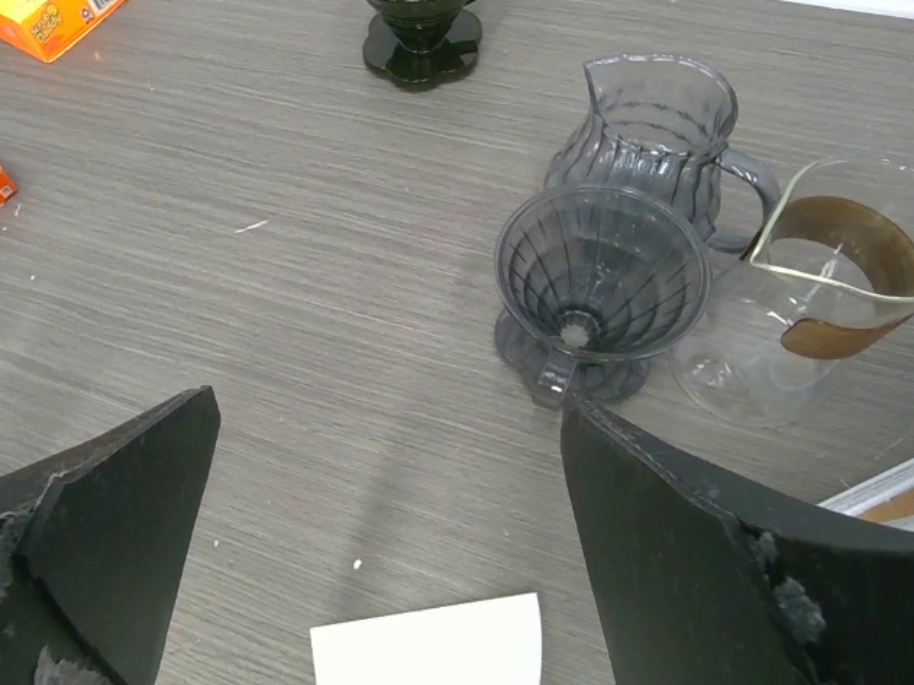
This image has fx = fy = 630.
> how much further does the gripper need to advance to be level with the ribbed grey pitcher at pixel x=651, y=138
23.2 centimeters
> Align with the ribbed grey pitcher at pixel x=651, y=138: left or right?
Right
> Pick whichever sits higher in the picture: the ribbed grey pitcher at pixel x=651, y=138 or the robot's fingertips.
The ribbed grey pitcher at pixel x=651, y=138
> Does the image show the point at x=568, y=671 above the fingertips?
No
